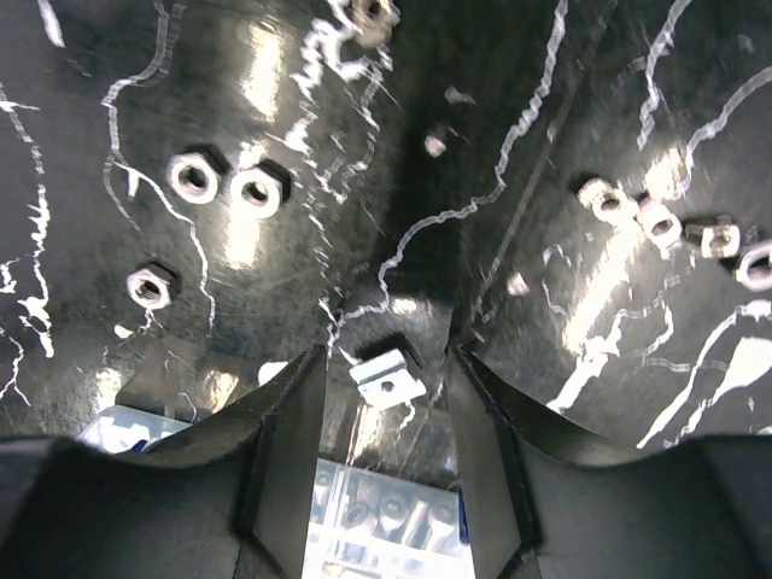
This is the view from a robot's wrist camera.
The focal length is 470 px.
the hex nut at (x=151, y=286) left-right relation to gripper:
Left.
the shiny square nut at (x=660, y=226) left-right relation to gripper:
Right.
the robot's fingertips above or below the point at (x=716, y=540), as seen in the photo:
Above.
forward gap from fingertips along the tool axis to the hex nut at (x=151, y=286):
0.02 meters.
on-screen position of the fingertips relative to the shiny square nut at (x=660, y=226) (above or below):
Below.
